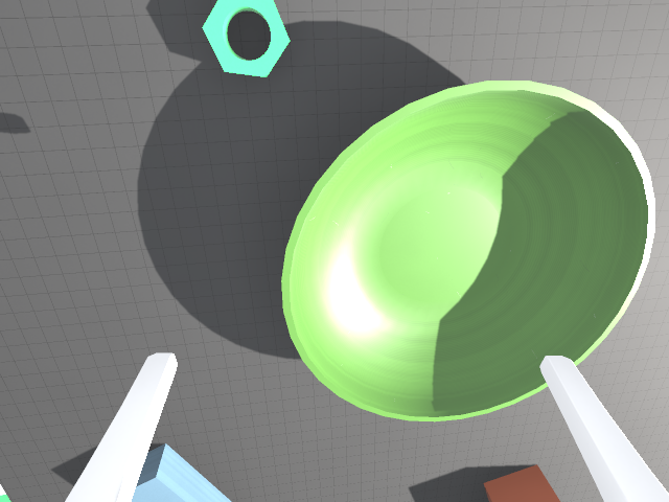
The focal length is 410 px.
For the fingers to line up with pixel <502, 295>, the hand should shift 82 mm to the right.
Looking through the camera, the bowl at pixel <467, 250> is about 199 mm away.
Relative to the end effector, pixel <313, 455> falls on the left.
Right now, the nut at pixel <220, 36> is 117 mm from the gripper tips.
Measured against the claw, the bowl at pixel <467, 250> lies right.
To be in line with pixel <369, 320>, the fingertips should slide 12 mm to the right.
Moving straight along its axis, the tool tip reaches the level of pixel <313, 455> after 63 mm.
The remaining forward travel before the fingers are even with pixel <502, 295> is 90 mm.
